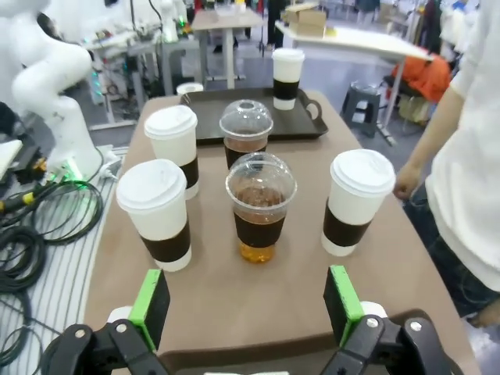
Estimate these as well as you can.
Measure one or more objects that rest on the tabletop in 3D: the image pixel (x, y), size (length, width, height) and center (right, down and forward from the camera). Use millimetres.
- clear plastic cup: [261, 187], [72, 71, 172], [13, 48, 385] mm

